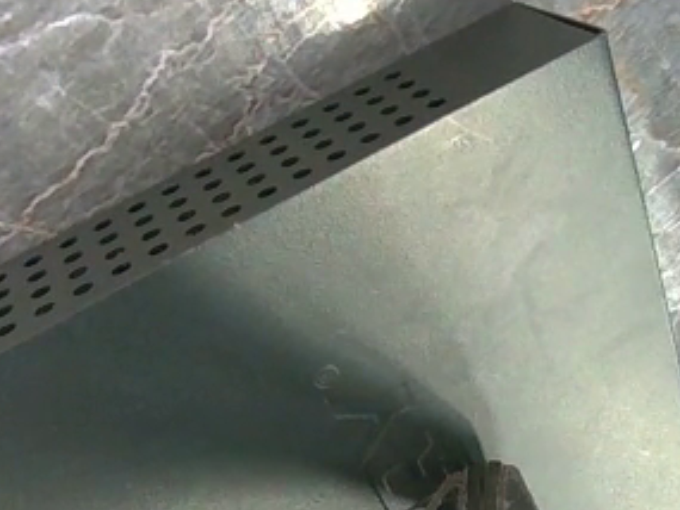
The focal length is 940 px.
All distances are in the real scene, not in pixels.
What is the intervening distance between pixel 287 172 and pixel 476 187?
0.080 ft

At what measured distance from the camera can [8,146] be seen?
13.0cm

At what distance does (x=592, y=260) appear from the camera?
0.447ft

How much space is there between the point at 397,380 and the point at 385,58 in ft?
0.156

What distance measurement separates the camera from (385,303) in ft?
0.414

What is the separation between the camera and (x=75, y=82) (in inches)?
5.11

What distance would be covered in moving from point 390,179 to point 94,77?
0.041m

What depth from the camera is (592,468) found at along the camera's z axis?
0.154 m

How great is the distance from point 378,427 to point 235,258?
35 mm

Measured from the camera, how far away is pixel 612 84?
4.96 inches

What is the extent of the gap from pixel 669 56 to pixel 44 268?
10.5 centimetres

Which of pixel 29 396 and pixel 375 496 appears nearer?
pixel 29 396

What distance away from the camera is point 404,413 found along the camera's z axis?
5.30 inches

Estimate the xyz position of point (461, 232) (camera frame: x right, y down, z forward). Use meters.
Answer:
(0.016, -0.003, 0.126)

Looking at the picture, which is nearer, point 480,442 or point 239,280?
point 239,280

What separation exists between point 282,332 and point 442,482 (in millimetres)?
40

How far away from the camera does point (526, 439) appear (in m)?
0.146

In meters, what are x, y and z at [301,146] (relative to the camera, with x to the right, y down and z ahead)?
(-0.005, -0.014, 0.128)

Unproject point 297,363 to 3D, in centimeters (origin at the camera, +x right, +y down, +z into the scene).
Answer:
(-0.5, 1.4, 12.5)

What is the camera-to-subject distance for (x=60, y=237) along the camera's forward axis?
0.441ft

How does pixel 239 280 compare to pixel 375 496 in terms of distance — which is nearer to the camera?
pixel 239 280
